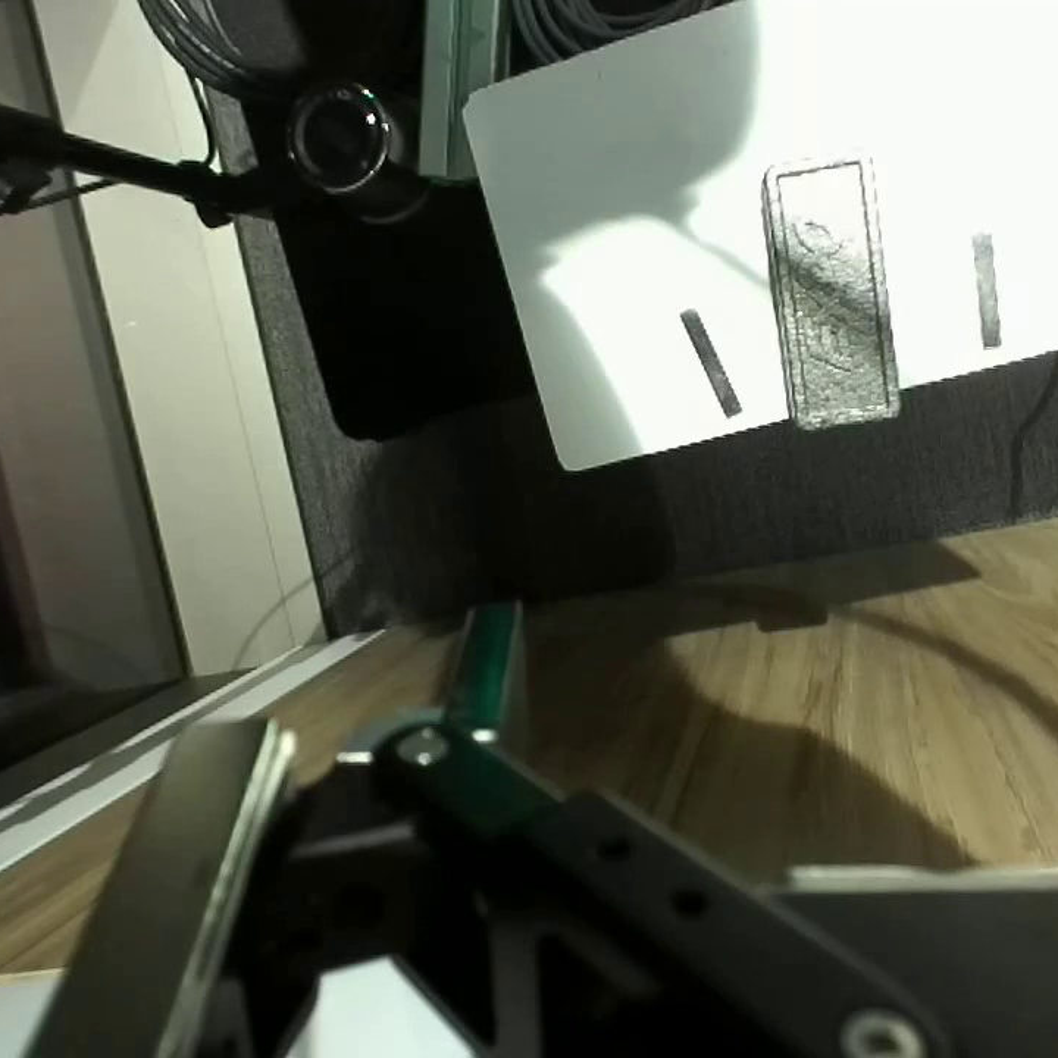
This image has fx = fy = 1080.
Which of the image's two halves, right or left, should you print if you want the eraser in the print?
Right.

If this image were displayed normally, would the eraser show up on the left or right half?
Right.

